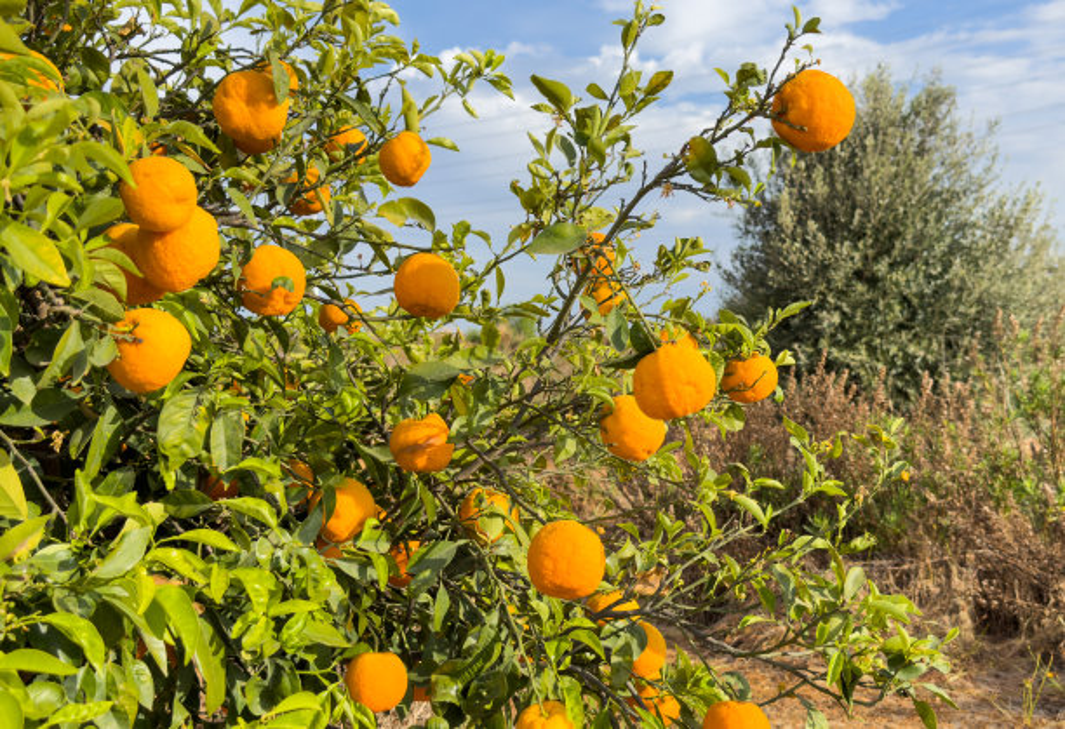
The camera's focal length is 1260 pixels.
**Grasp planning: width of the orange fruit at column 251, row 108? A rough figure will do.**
My estimate is 7 centimeters.

